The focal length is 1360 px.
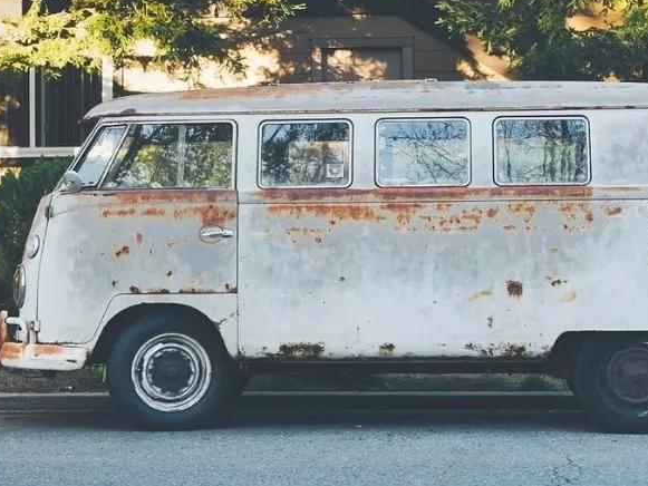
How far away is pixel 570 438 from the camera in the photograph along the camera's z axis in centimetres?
913

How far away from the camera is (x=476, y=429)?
9.57m

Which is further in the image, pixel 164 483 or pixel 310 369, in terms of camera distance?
pixel 310 369

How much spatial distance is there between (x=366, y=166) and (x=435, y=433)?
1913 millimetres

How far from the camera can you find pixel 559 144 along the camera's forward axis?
30.3 ft

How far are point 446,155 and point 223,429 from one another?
2.49 metres

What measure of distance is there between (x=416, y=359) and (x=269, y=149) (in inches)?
69.7

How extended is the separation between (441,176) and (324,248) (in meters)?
0.94

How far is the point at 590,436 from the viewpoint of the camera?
9233 millimetres

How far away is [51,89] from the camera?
1821 cm

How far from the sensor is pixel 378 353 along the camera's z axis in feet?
30.6

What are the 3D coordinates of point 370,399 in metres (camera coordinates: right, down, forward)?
(0.36, 1.21, 10.53)

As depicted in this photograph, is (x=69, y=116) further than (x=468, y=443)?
Yes

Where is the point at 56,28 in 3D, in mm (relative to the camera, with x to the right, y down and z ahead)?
(-2737, -2198, 14023)

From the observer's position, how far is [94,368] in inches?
455

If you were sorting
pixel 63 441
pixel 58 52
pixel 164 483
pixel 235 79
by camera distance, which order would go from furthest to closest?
pixel 235 79 > pixel 58 52 > pixel 63 441 > pixel 164 483

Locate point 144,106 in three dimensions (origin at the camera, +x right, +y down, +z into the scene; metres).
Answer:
(-1.26, -0.96, 9.58)

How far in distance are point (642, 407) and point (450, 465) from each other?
69.8 inches

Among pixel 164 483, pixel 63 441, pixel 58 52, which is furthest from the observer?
pixel 58 52

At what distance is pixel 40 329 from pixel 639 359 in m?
4.12

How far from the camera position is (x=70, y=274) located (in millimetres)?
9396

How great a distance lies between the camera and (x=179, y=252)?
9.38 metres
